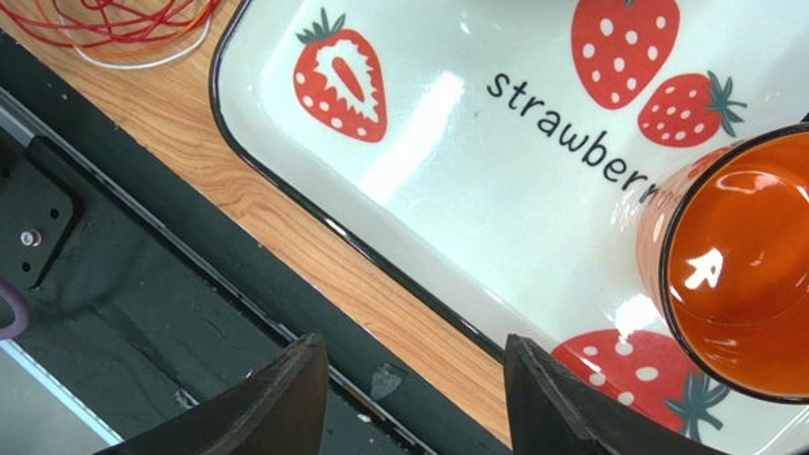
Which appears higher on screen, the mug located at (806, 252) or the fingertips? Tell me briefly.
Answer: In the image, the mug located at (806, 252) appears higher than the fingertips.
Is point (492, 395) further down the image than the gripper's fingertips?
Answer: Yes.
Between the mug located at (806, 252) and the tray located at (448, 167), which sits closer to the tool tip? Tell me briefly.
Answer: It would be the tray.
